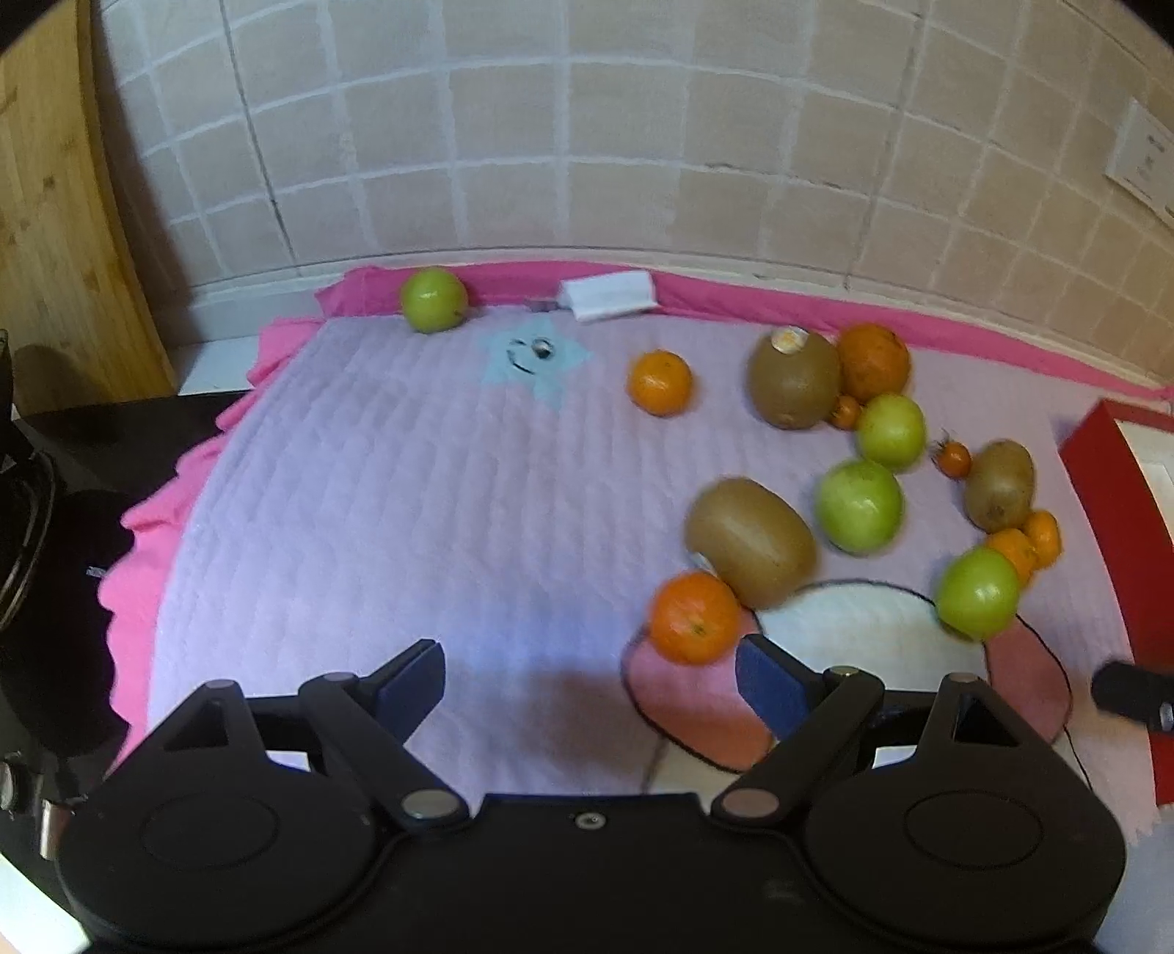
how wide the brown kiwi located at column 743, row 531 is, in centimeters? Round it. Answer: 6 centimeters
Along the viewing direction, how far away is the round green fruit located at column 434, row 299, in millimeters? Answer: 338 millimeters
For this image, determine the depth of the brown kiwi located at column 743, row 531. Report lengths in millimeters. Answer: 238 millimeters
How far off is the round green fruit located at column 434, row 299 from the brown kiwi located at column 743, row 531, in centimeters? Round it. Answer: 25 centimeters
